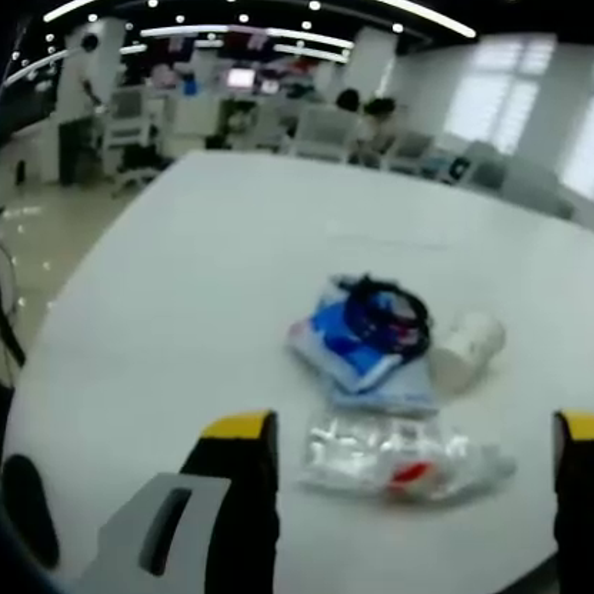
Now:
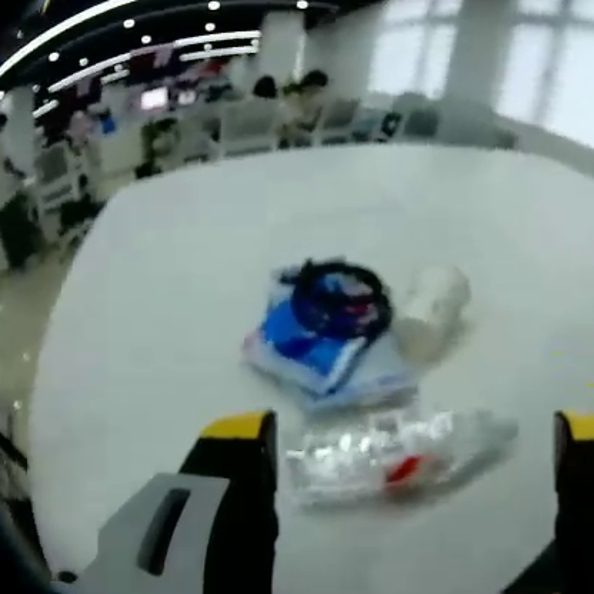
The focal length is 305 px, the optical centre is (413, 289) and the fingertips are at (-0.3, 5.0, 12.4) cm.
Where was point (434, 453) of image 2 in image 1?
[442, 466]
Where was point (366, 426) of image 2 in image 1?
[389, 427]
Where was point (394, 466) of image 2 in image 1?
[405, 466]
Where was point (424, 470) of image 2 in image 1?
[428, 480]
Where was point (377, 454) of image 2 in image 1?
[395, 453]
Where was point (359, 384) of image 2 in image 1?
[388, 394]
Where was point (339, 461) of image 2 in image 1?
[357, 450]
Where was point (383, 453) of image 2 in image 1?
[399, 453]
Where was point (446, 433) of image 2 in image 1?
[458, 457]
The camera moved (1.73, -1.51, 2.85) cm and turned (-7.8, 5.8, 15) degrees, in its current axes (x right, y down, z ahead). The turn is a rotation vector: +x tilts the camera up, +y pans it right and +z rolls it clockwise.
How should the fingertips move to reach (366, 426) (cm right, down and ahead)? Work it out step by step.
Same point in image 1: (389, 427)
Lens distortion: significant, but it mostly cancels in the depth
Corrected for the turn = (389, 427) rotated by (7.8, -5.8, -15) degrees = (390, 386)
Disparity in y = 386 − 426 = -40 px
Pixels from centre = 386 − 289 = 97 px
Depth = (focal length × move down − pixels from centre × move ahead) / disparity = (305 × (-1.51) − 97 × 2.85) / (-40) = (-460.55 − 276.45) / (-40) = -737 / (-40) = 18.4 cm
Right of the camera ≈ -3.1 cm
Down from the camera ≈ 9.0 cm
From the fingertips = (right, down, depth) − fingertips = (-3.1, 9.0, 18.4) − (-0.3, 5.0, 12.4) = (-2.8, 4.0, 6.0) cm
Between the fingers? no
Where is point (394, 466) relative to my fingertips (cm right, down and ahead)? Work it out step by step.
Same point in image 1: (405, 466)
Lens distortion: significant, but it mostly cancels in the depth
Corrected for the turn = (405, 466) rotated by (7.8, -5.8, -15) degrees = (414, 415)
Disparity in y = 415 − 466 = -51 px
Pixels from centre = 415 − 289 = 126 px
Depth = (focal length × move down − pixels from centre × move ahead) / disparity = (305 × (-1.51) − 126 × 2.85) / (-51) = (-460.55 − 359.1) / (-51) = -819.65 / (-51) = 16.1 cm
Right of the camera ≈ -1.1 cm
Down from the camera ≈ 10.7 cm
From the fingertips = (right, down, depth) − fingertips = (-1.1, 10.7, 16.1) − (-0.3, 5.0, 12.4) = (-0.8, 5.7, 3.7) cm
Between the fingers? no
